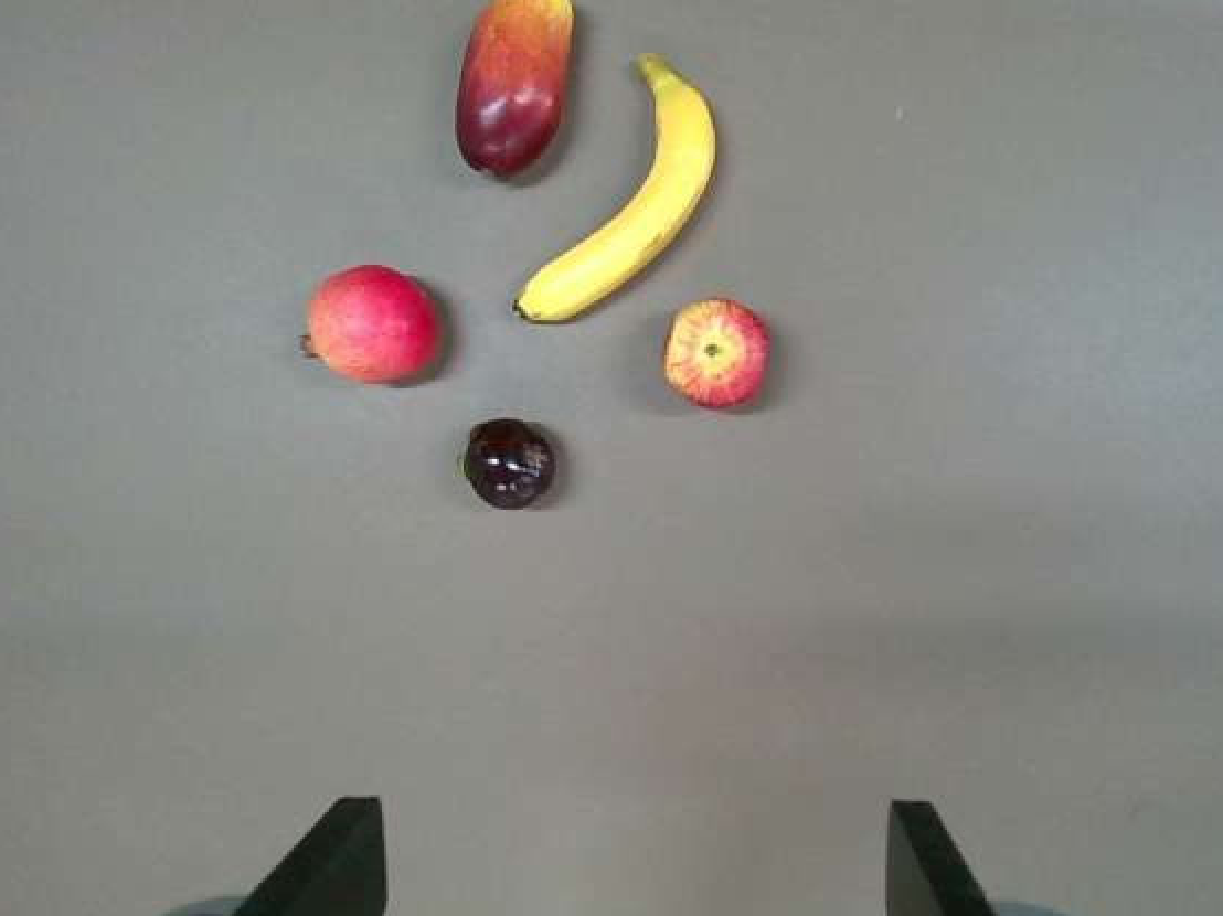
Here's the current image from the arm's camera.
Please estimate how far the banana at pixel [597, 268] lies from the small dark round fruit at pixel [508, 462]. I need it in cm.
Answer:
About 13.8 cm.
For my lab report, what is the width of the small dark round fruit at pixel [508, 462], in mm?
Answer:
About 62 mm.
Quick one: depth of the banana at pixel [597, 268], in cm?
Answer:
About 55.2 cm.
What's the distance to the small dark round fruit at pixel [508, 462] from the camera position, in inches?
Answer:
About 21.8 in.
